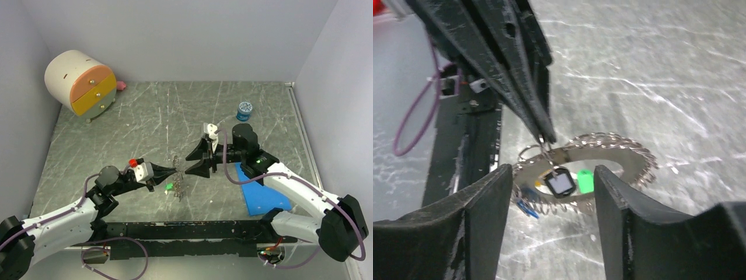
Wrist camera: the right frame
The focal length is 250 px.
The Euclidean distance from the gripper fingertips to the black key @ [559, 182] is 2 in.
